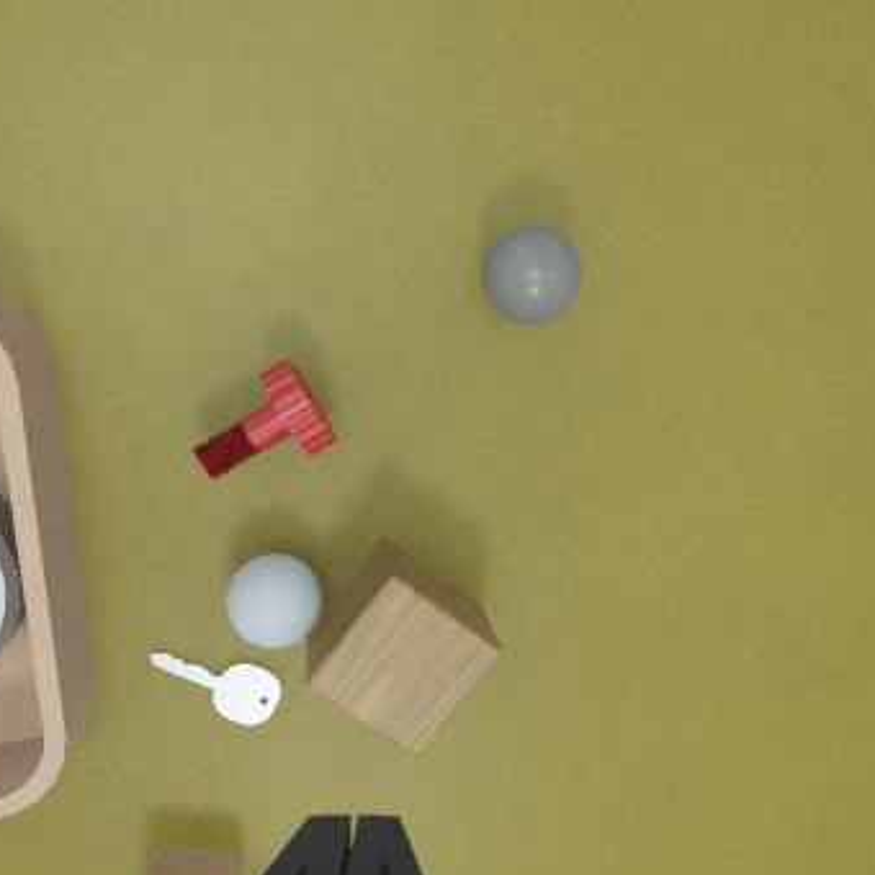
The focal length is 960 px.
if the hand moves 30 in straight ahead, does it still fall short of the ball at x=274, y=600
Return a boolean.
false
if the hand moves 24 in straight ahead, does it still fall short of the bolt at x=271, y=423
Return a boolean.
false
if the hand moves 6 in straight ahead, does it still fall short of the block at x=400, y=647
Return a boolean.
true
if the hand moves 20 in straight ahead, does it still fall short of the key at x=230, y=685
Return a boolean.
false
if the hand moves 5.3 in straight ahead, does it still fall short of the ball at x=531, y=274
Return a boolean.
true
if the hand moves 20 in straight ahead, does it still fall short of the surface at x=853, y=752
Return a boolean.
false
